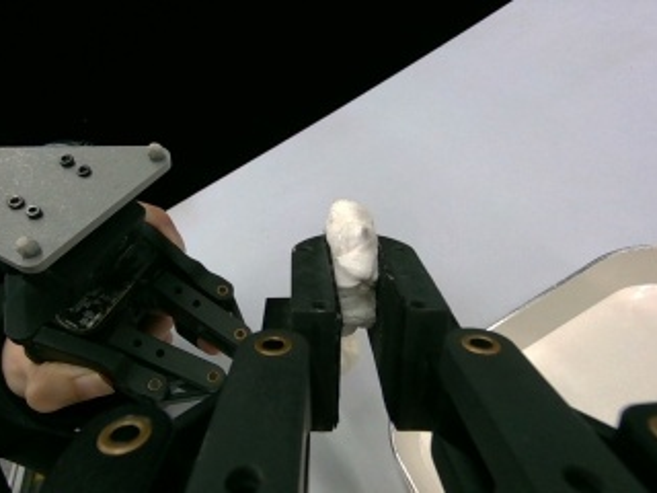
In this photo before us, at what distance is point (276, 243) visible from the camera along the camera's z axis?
35.2cm

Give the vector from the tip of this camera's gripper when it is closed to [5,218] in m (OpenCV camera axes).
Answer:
(-0.110, -0.015, 0.028)

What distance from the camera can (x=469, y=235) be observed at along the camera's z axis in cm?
27.4

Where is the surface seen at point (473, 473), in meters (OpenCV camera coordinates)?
(0.020, 0.031, 0.062)

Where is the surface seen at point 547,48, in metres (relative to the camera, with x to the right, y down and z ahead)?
(0.189, -0.172, 0.393)

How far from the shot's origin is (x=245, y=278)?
1.101 feet

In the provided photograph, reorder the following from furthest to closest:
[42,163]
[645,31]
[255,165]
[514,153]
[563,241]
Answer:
[255,165] > [645,31] > [514,153] > [563,241] > [42,163]

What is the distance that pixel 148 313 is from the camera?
20.2 cm

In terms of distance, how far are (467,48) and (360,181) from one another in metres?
0.212

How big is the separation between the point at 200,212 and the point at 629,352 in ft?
1.197

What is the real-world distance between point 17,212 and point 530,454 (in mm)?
159

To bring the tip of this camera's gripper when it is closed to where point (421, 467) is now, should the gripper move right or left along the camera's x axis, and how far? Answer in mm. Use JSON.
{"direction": "right", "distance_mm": 34}

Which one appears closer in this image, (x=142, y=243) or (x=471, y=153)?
(x=142, y=243)

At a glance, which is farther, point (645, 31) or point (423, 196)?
point (645, 31)

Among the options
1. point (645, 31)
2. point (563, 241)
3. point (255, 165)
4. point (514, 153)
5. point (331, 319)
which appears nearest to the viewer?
point (331, 319)

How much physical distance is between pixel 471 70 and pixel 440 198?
0.180m

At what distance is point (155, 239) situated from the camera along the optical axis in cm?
19.6

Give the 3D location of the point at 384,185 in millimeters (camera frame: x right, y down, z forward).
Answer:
(43, -47, 347)

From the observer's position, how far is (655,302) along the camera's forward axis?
19.8 cm

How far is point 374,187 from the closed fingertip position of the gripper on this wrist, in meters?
0.247

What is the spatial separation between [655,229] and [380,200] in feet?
0.549

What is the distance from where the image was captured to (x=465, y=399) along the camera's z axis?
0.062 metres

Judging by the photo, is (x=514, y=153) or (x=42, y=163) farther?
(x=514, y=153)

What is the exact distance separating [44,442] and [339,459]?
207 mm

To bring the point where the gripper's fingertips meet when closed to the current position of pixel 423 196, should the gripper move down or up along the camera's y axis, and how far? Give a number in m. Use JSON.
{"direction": "up", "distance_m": 0.042}

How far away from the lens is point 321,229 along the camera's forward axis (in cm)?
34.1

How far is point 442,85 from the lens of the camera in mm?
425
